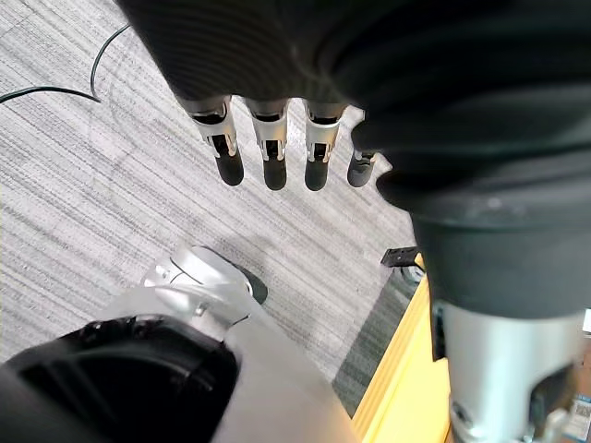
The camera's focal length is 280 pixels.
> Depth of the point at (212, 184) minus depth of the point at (272, 113)?
Depth-wise, the point at (212, 184) exceeds the point at (272, 113) by 47.5 centimeters.
> Is the point at (530, 277) nearer to the point the photo was taken from than the point at (83, 294)? (yes/no)
yes
> How much farther from the camera is the point at (246, 371) than the point at (524, 365)?
The additional distance from the camera to the point at (246, 371), beyond the point at (524, 365), is 8.3 centimeters.
> Is the point at (123, 228) in excess of 80 centimeters from the lens? (yes/no)
no
> Measure the point at (212, 184) to the point at (83, 294), straight line.
The segment joining the point at (212, 184) and the point at (83, 294) has a length of 31.1 centimeters.
> Estimate the true distance between the point at (272, 113) and the point at (530, 277).
Taking depth into account, the point at (272, 113) and the point at (530, 277) are 11.6 centimeters apart.
